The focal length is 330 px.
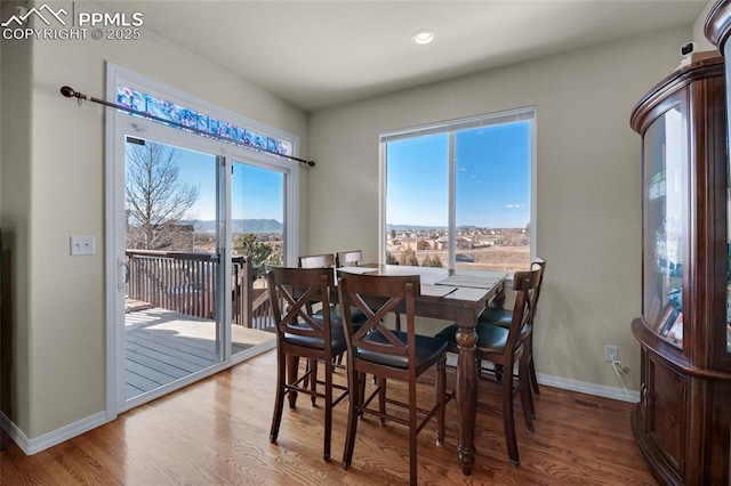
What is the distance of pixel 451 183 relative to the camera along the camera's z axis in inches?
125

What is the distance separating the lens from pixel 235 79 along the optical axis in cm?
303

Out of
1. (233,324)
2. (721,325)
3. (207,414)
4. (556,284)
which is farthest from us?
(233,324)

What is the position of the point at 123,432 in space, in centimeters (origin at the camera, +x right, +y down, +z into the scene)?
(-148, 117, 203)

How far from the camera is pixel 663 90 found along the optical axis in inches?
63.2

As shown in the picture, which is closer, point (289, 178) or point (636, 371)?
point (636, 371)

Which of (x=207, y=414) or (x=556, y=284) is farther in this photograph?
(x=556, y=284)

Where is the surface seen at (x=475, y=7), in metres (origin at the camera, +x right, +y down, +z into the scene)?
(0.70, -1.50, 2.10)

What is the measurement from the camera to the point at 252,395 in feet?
8.21

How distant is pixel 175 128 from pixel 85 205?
862mm

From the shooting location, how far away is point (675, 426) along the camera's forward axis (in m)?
1.52

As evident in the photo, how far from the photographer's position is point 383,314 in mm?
1598

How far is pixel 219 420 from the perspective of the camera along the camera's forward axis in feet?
7.09

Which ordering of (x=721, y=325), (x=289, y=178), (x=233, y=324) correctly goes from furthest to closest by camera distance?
(x=289, y=178), (x=233, y=324), (x=721, y=325)

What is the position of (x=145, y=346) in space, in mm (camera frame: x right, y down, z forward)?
(-1791, 842, 2693)

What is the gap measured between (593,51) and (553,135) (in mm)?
643

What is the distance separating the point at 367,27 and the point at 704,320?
2.50 metres

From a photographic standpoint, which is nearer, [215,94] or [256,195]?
[215,94]

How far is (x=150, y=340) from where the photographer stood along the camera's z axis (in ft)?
8.86

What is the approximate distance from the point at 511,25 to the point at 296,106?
7.58ft

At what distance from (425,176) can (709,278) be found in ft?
7.46

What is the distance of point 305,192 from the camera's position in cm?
390

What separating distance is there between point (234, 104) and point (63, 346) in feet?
7.34
